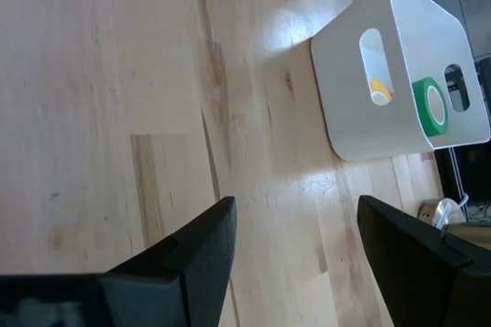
Say someone nudges the green tape roll straight away from the middle of the picture. Would it slide right or left?
right
If the wrist turned the camera away from the white bin at (390, 44), would it be turning right or left?
left
Seen from the wrist camera, if the green tape roll were carried over to a box held by the gripper, which way would the green tape roll move, right or left?
left
Should a person facing the camera turn right to look at the white bin at (390, 44)?
no
